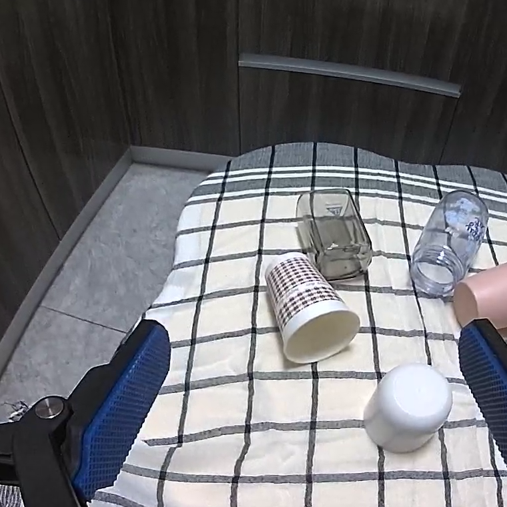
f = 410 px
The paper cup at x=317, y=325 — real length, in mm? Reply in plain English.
The estimated length of the paper cup at x=317, y=325 is 106 millimeters.
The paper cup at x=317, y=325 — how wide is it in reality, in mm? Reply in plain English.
A grasp on the paper cup at x=317, y=325 requires a jaw opening of about 61 millimeters.
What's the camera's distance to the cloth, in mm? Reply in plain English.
In this image, the depth of the cloth is roughly 273 millimeters.
